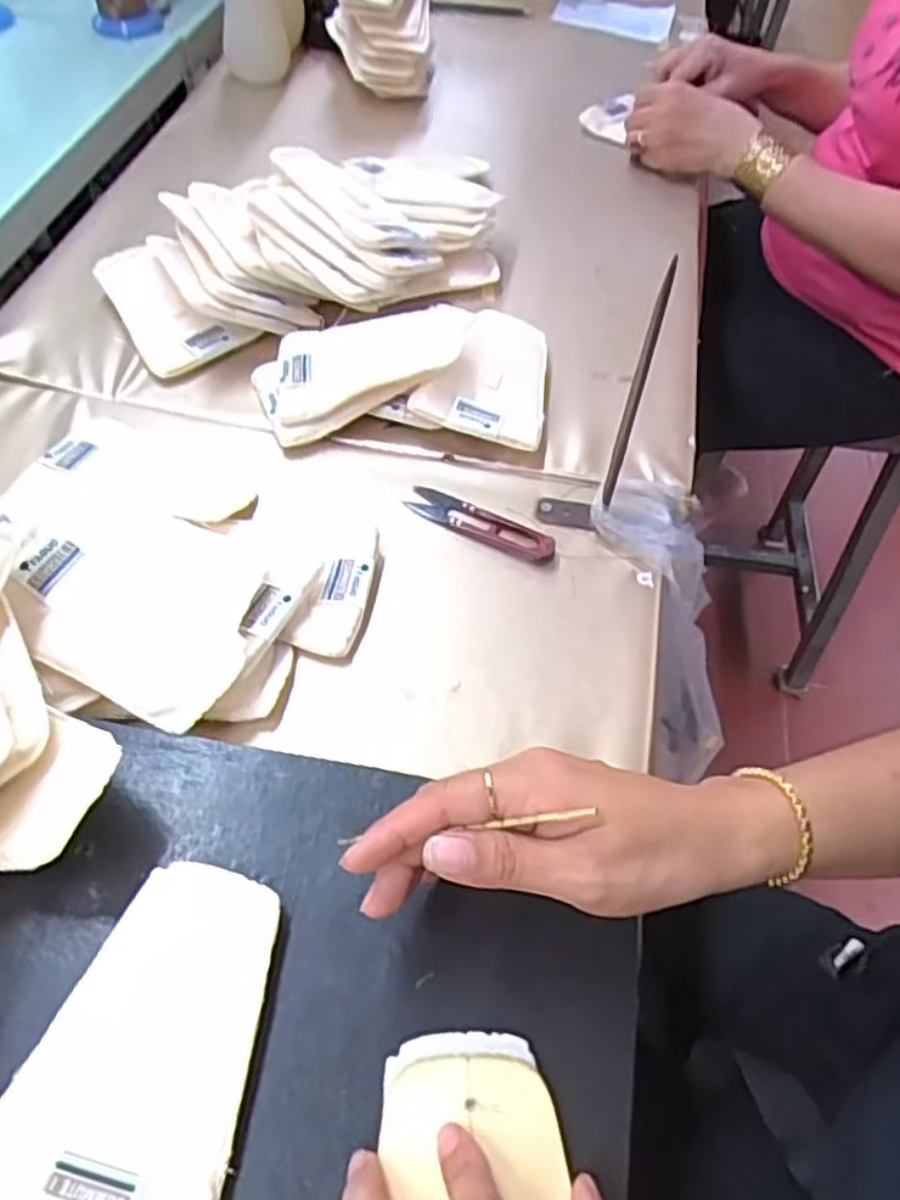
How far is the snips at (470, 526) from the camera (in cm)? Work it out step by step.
Edge pixels: (407, 501), (553, 561)
Actual size ≈ 10.0 cm
Size in the image = √((553 - 407)² + (561 - 501)²) = 158 px
Focal length ≈ 820 px
Distance from the camera = focal length × actual size / size in the image = 820 × 10.0 / 158 = 51.9 cm
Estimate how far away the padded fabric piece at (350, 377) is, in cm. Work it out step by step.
Edge pixels: (264, 414), (468, 312)
Actual size ≈ 16.1 cm
Size in the image = √((468 - 264)² + (414 - 312)²) = 228 px
Distance from the camera = focal length × actual size / size in the image = 820 × 16.1 / 228 = 57.9 cm
